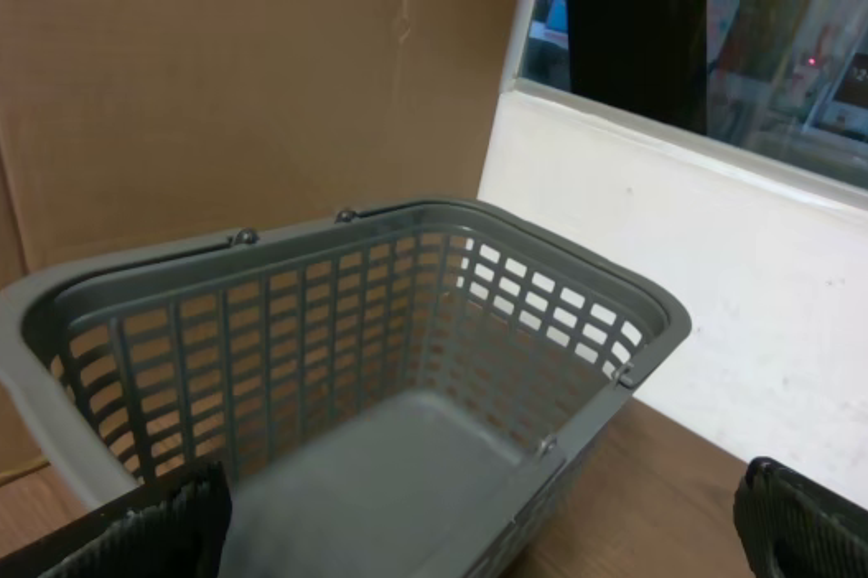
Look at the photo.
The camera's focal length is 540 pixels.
- the grey basket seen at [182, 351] horizontal side vs hand: Left.
- the grey basket depth along approach from the fingertips: 260 millimetres.
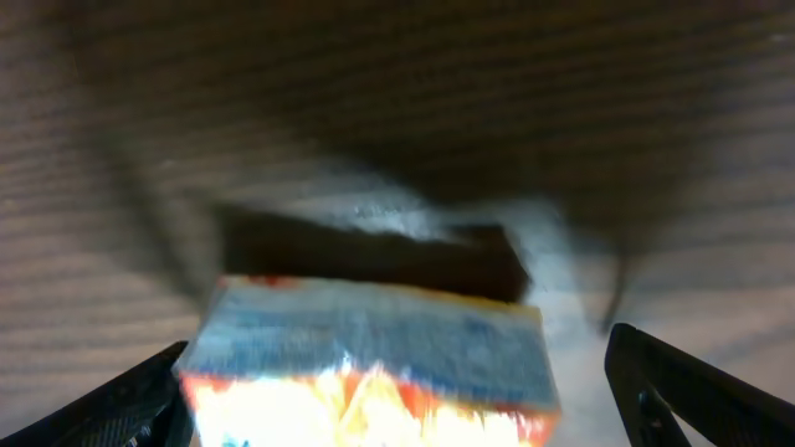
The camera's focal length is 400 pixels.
- the crinkled packet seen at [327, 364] horizontal side vs hand: Left.
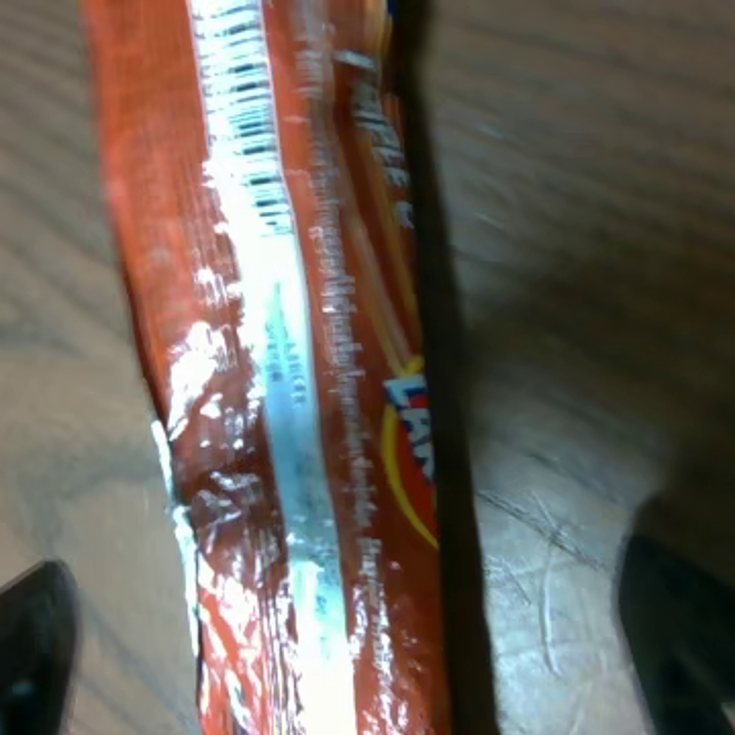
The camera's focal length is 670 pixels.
- the crinkled packet seen at [250, 113] horizontal side vs hand: Left.
